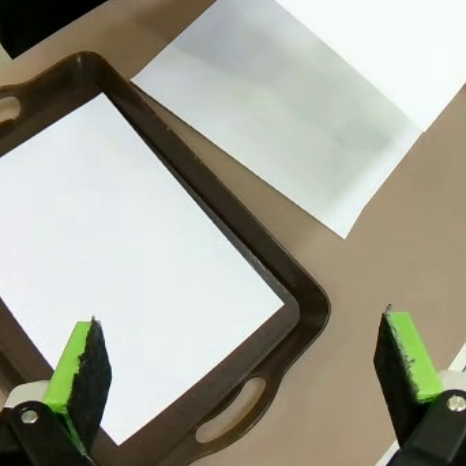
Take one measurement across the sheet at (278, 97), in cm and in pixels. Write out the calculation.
Actual span ≈ 30.2 cm
Endpoints: (187, 29), (386, 178)
Span in the image = √((386 - 187)² + (178 - 29)²) = 249 px
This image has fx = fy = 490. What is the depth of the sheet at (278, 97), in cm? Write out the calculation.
Depth = focal length × actual span / span in the image = 490 × 30.2 / 249 = 59.4 cm
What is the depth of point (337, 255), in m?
0.512
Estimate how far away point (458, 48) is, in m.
0.444
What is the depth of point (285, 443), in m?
0.427
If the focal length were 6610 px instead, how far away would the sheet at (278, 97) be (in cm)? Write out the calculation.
Depth = focal length × actual span / span in the image = 6610 × 30.2 / 249 = 801.7 cm
